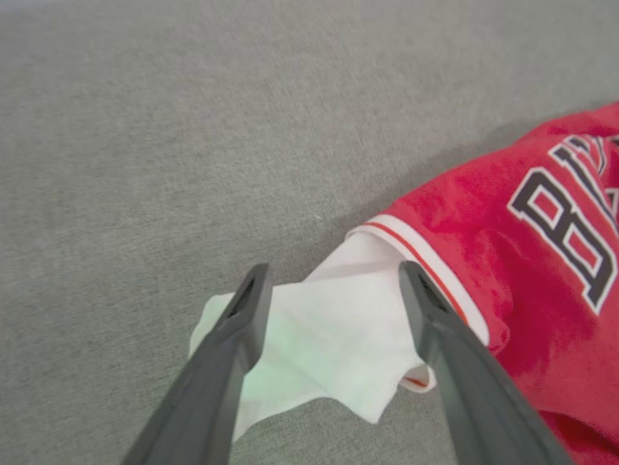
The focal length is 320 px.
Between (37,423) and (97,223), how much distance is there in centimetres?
9.8

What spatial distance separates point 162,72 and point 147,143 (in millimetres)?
52

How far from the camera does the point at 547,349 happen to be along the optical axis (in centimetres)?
13.7

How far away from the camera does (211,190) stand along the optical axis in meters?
0.19

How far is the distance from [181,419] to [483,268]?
0.14 m

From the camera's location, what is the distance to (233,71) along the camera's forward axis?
21.3 cm

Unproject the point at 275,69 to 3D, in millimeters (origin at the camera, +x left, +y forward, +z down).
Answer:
(23, 217, -112)

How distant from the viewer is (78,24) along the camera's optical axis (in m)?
0.21

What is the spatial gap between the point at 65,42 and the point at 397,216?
23.8cm

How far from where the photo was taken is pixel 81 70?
0.20 metres

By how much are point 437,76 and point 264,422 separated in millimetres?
255

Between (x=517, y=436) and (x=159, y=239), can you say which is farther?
(x=159, y=239)

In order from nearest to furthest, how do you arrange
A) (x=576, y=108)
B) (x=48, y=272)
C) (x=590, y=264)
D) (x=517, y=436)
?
1. (x=517, y=436)
2. (x=590, y=264)
3. (x=48, y=272)
4. (x=576, y=108)

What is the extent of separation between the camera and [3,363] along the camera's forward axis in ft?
0.52

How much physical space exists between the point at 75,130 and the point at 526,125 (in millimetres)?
305

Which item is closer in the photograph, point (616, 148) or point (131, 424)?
point (131, 424)

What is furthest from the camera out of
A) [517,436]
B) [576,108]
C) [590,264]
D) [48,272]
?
[576,108]

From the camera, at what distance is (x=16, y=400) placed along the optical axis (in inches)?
6.10

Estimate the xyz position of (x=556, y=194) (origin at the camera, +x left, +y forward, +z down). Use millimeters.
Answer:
(-123, 145, -19)

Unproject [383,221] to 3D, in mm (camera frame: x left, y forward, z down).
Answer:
(-36, 150, -5)

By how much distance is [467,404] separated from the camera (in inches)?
2.38

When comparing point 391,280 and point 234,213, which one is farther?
point 234,213

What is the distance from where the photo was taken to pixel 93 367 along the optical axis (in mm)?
161
